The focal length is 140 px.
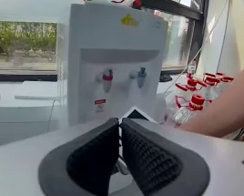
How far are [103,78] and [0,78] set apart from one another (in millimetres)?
809

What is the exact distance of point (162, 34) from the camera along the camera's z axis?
1.226 ft

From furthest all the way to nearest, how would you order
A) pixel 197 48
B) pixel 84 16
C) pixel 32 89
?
pixel 197 48 > pixel 32 89 > pixel 84 16

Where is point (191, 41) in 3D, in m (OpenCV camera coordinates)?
(0.833, -0.616, 1.427)

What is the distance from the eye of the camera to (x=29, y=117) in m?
0.63

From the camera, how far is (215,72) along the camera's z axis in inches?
51.55

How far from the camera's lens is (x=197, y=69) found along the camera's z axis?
4.904 feet

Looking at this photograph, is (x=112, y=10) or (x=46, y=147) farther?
(x=112, y=10)

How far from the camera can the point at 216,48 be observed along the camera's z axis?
4.027 feet

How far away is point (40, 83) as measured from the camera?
31.65 inches

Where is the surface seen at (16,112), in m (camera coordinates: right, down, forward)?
(-0.495, 0.101, 0.590)

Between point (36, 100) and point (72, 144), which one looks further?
point (36, 100)

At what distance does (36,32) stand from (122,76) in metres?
0.75

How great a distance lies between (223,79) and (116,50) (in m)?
1.15

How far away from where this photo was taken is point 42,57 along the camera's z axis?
841mm

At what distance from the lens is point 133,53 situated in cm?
35.9

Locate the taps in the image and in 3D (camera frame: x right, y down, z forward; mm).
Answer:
[106,78], at (-38, -48, 353)

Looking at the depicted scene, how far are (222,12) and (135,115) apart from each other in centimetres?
151.3
